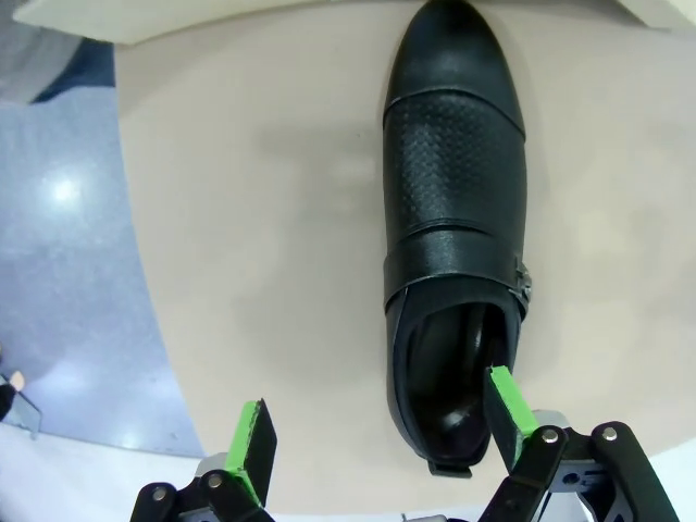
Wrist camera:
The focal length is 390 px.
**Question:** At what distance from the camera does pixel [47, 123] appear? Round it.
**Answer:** 102cm

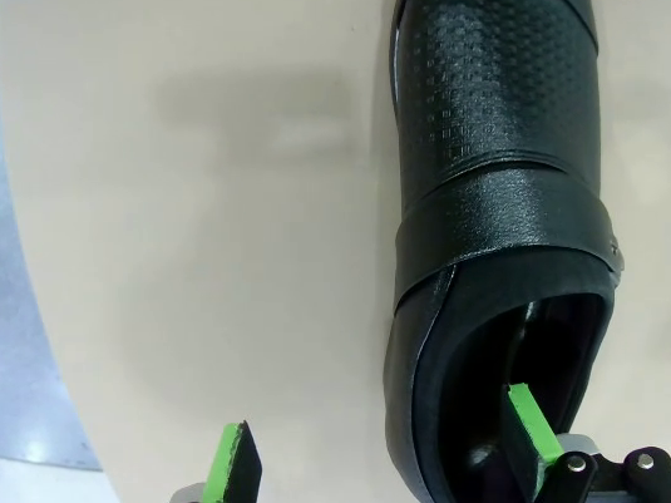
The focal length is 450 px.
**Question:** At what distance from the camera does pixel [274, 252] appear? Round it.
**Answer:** 20cm

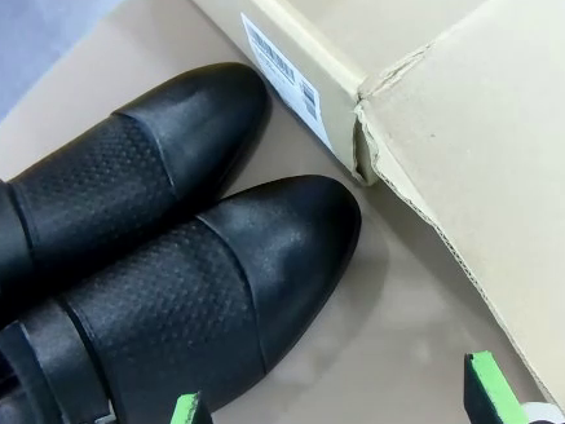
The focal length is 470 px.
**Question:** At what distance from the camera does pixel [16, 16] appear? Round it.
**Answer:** 155cm

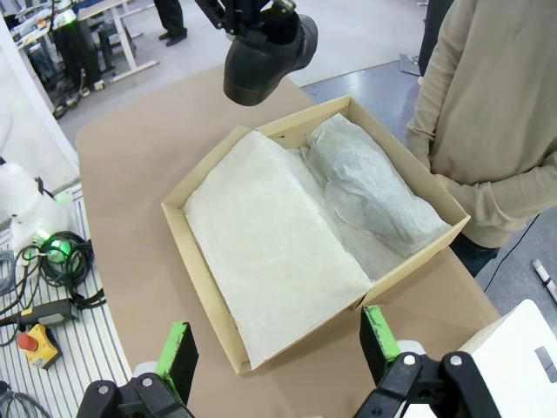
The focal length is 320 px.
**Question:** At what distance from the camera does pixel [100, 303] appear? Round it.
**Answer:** 60cm

